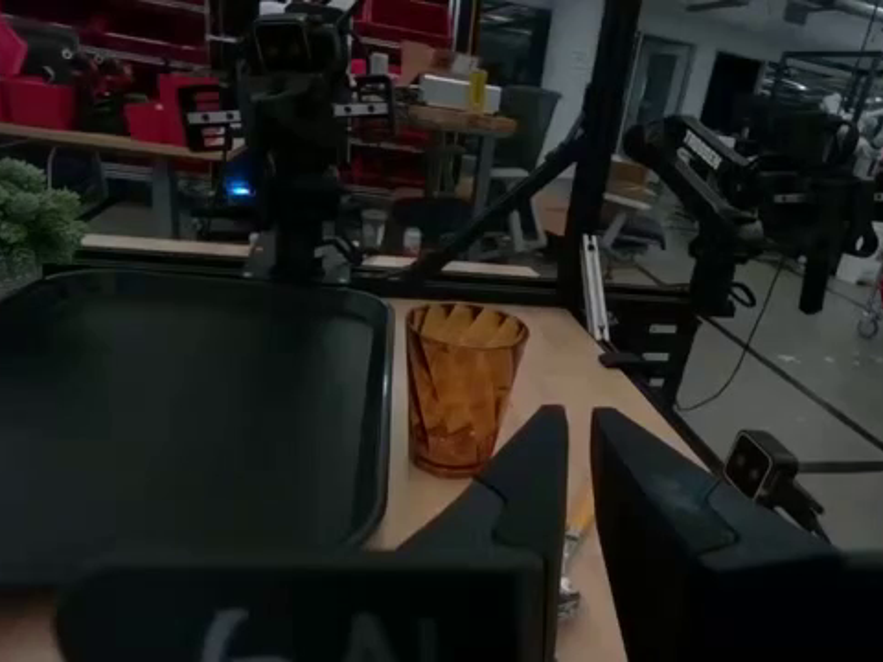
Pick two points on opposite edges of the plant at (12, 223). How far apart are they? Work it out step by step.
Real size ≈ 10.5 cm
Edges: (12, 160), (12, 273)
Size in pixels = 273 − 160 = 113 px
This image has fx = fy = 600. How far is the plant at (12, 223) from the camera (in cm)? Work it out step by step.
Depth = focal length × real size ÷ size in pixels = 600 × 10.5 ÷ 113 = 55.8 cm
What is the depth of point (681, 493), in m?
0.07
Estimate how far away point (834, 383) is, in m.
3.02
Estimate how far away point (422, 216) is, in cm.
237.6
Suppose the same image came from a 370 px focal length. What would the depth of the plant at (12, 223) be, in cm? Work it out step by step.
Depth = focal length × real size ÷ size in pixels = 370 × 10.5 ÷ 113 = 34.4 cm
